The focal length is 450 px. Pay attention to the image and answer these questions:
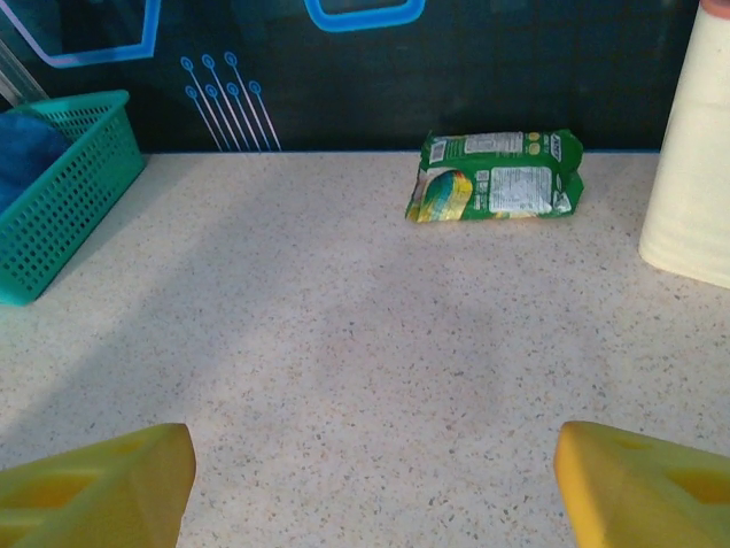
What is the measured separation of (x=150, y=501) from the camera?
77 millimetres

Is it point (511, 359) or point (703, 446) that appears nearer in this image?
point (703, 446)

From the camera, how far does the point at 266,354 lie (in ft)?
1.35

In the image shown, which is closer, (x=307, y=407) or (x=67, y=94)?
(x=307, y=407)

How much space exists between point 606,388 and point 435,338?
132 millimetres

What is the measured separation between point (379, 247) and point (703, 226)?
270 millimetres

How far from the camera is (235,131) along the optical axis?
65.7 centimetres

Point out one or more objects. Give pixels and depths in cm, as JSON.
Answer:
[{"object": "green snack packet", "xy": [494, 174], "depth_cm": 45.8}]

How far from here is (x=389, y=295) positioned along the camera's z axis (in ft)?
1.38

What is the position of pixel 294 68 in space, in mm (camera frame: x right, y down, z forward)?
(-86, -249, 546)

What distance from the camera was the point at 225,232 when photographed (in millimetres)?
545

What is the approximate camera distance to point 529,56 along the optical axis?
1.466 feet

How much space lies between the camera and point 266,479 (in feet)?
1.10

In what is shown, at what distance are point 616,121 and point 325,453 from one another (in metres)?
0.43

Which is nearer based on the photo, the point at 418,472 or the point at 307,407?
the point at 418,472

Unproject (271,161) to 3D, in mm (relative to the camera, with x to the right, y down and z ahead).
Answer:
(-129, -155, 622)

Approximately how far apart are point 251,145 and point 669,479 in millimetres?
675

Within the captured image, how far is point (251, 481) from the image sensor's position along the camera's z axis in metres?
0.34
